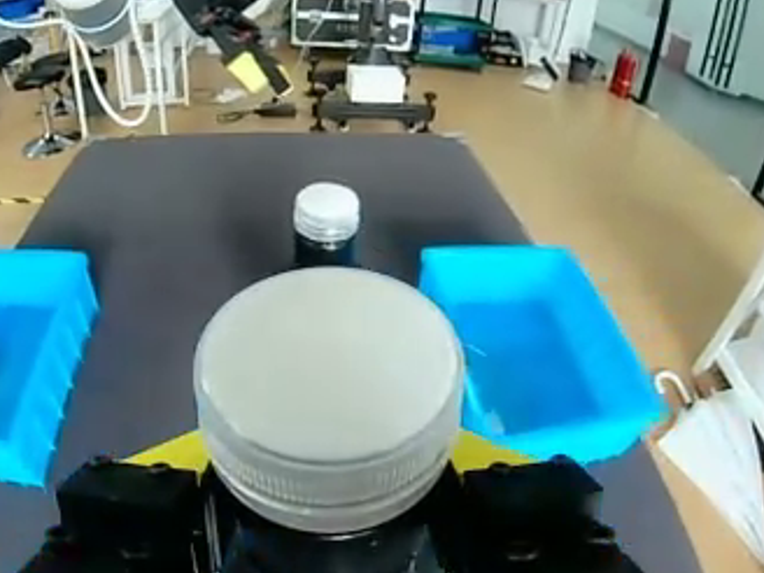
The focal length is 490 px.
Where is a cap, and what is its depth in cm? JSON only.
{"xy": [324, 210], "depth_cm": 29.6}
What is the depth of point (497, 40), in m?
4.089
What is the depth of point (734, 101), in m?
2.747
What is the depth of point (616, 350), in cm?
40.2
